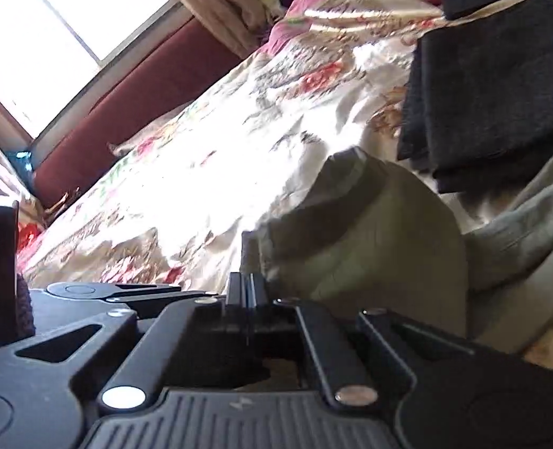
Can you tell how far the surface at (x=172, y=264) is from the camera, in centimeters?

46.9 cm

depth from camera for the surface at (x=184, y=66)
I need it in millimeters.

2096 mm

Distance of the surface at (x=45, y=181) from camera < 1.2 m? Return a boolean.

false

